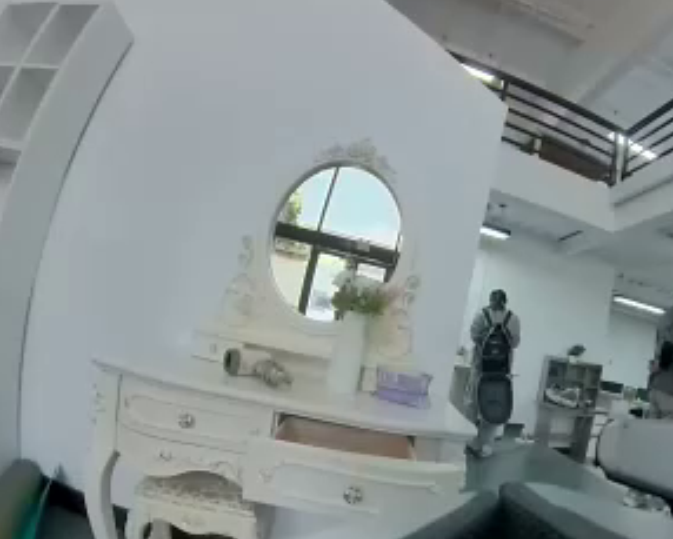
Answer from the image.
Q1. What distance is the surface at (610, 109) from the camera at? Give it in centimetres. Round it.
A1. 389 centimetres.

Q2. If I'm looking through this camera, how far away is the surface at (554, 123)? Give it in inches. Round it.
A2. 126 inches.

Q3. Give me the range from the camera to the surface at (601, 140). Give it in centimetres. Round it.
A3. 299 centimetres.

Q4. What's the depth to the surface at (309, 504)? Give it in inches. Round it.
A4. 23 inches.

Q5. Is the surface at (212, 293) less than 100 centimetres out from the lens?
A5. No.

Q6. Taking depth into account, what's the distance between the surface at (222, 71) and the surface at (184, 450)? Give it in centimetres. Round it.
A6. 133 centimetres.

